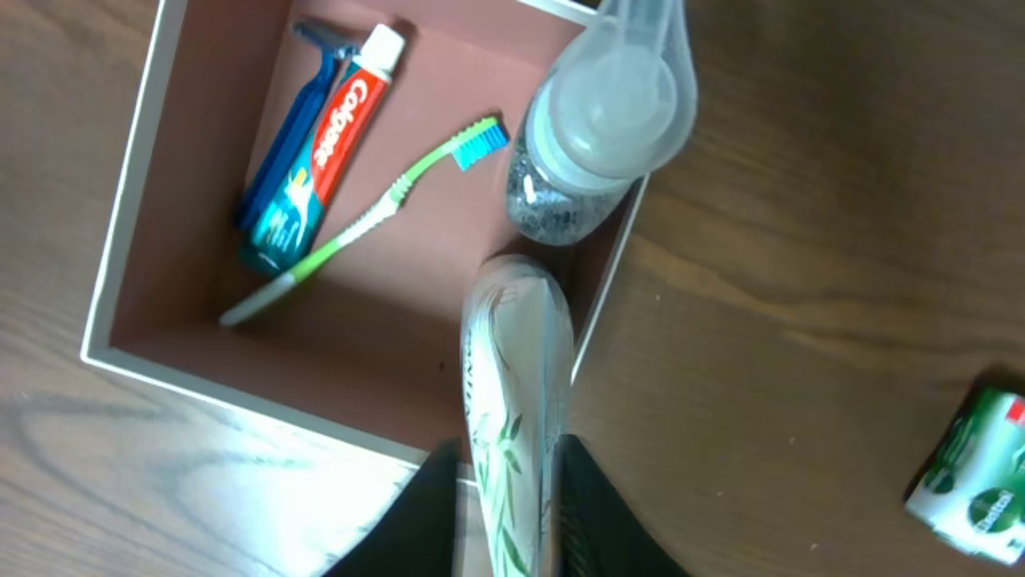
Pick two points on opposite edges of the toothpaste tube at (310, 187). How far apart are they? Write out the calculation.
Real span ≈ 14.3 cm
Endpoints: (262, 270), (400, 37)
Apparent span = √((400 - 262)² + (270 - 37)²) = 271 px
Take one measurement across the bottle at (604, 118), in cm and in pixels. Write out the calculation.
Real span ≈ 3.6 cm
Endpoints: (549, 75), (662, 164)
Apparent span = √((662 - 549)² + (164 - 75)²) = 144 px
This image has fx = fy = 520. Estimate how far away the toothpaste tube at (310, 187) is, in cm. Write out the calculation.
Distance from the camera = focal length × real span / apparent span = 520 × 14.3 / 271 = 27.4 cm
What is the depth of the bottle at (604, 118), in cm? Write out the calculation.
Distance from the camera = focal length × real span / apparent span = 520 × 3.6 / 144 = 13.0 cm
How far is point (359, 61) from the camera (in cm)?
26.0
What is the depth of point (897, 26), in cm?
27.8
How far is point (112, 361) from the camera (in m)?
0.21
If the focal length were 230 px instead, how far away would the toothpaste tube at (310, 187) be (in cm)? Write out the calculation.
Distance from the camera = focal length × real span / apparent span = 230 × 14.3 / 271 = 12.1 cm
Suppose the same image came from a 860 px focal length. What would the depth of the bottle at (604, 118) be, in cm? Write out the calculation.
Distance from the camera = focal length × real span / apparent span = 860 × 3.6 / 144 = 21.5 cm
